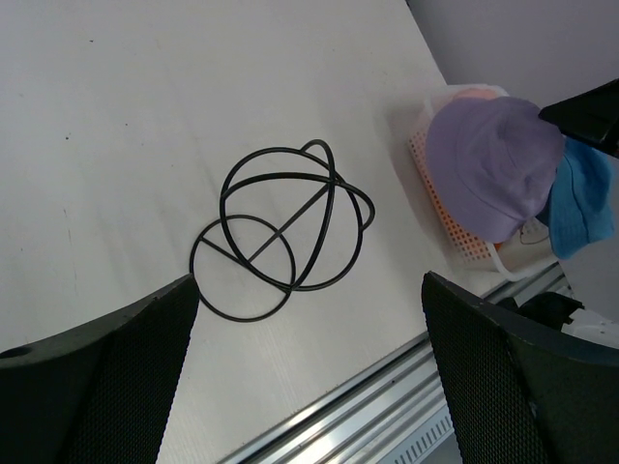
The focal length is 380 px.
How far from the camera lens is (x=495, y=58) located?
82.2 centimetres

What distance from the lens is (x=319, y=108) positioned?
0.650 metres

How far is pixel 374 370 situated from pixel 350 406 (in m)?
0.064

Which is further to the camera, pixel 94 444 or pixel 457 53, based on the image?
pixel 457 53

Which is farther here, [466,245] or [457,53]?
[457,53]

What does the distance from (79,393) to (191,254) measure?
16.20 inches

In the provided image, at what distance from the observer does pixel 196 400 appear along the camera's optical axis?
42.7 centimetres

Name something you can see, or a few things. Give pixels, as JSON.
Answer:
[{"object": "basket", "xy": [447, 217]}]

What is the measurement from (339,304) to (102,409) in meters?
0.483

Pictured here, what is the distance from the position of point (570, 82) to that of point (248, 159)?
64.7 cm

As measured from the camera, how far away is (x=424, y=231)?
676 mm

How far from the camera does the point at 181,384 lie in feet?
1.392

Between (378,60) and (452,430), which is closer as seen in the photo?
(452,430)

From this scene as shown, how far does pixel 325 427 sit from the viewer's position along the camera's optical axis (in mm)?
485

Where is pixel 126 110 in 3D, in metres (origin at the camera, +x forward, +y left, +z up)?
(0.490, 0.244, 0.163)

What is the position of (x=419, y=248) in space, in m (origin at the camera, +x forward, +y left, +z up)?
(0.658, -0.185, -0.024)

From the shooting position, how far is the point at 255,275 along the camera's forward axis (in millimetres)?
505

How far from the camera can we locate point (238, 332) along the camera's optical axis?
1.547ft
